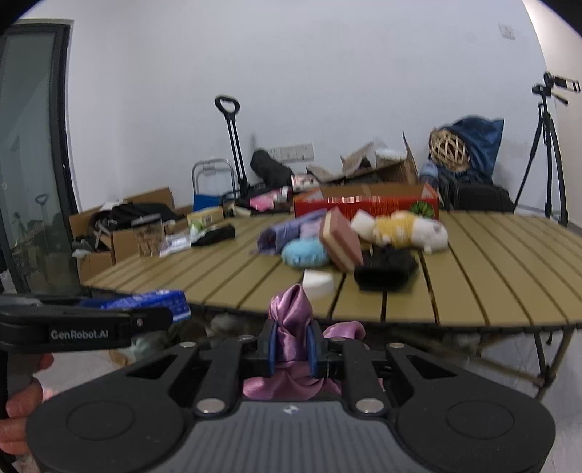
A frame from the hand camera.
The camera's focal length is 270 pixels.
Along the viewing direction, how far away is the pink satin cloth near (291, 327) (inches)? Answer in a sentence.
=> In this image, the depth of the pink satin cloth near (291, 327) is roughly 5.3 in.
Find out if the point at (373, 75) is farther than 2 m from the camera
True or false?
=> False.
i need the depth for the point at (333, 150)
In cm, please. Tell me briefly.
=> The depth of the point at (333, 150) is 127.8 cm.
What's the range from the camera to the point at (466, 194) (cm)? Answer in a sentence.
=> Relative to the camera, the point at (466, 194) sits at a depth of 79.1 cm.
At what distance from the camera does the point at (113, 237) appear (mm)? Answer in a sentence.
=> Relative to the camera, the point at (113, 237) sits at a depth of 1120 mm.
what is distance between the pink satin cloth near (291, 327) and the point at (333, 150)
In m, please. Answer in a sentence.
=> The actual distance between the pink satin cloth near (291, 327) and the point at (333, 150) is close to 1.308 m.
